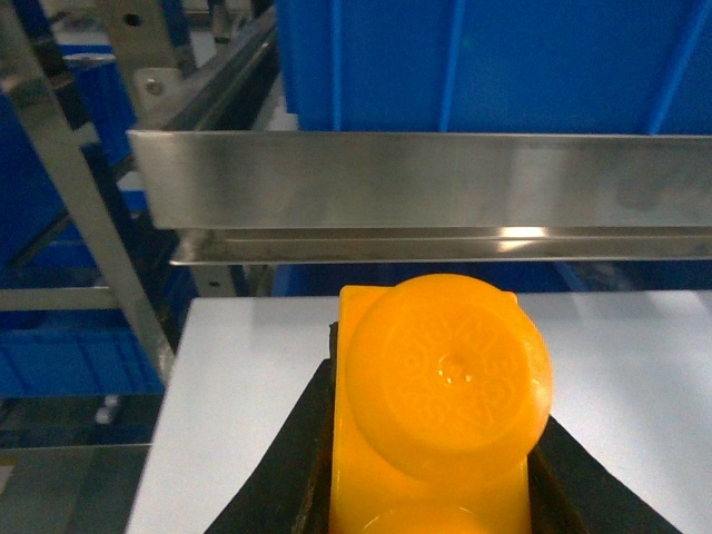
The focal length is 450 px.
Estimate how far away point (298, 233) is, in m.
0.342
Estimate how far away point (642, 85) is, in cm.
27.1
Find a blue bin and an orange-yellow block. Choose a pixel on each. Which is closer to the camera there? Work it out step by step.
Blue bin: pixel (412, 66), depth ≈ 25.9 cm
Orange-yellow block: pixel (443, 366), depth ≈ 6.4 cm
Depths: 6.4 < 25.9
Closer to the camera: orange-yellow block
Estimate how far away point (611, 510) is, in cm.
6.0
